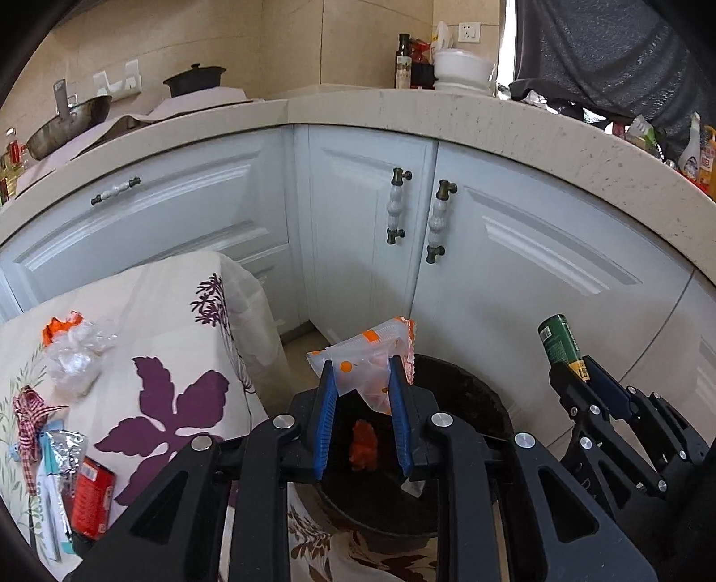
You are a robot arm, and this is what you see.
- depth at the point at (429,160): 316 mm.
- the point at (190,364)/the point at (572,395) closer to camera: The point at (572,395).
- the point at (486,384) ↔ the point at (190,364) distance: 369 mm.
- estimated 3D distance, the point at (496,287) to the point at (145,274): 432 mm.
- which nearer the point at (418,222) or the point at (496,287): The point at (496,287).
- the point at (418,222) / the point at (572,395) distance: 314 mm.
